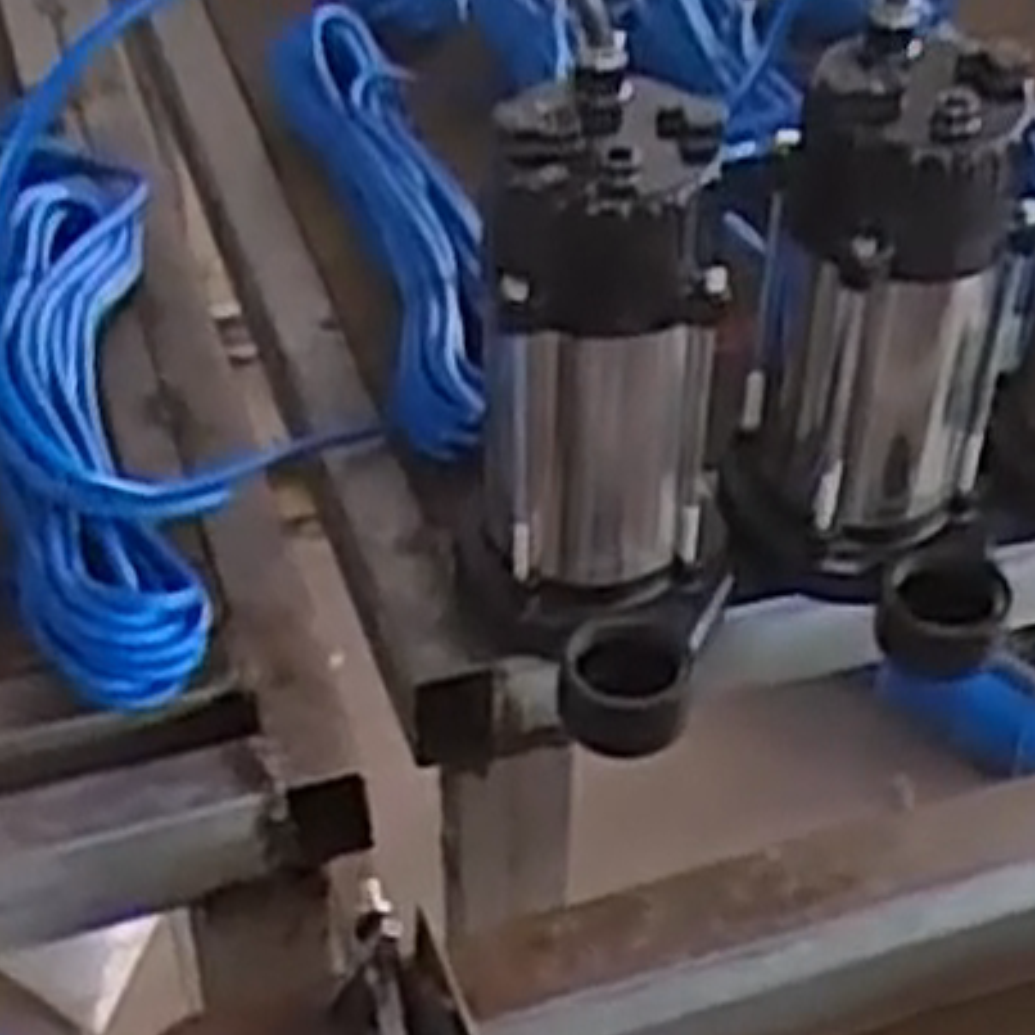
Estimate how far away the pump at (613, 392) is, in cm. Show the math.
Edges: (609, 30), (609, 758)
Real size ≈ 29.3 cm
Apparent size = 758 − 30 = 728 px
Focal length ≈ 2020 px
Depth = focal length × real size / apparent size = 2020 × 29.3 / 728 = 81.3 cm
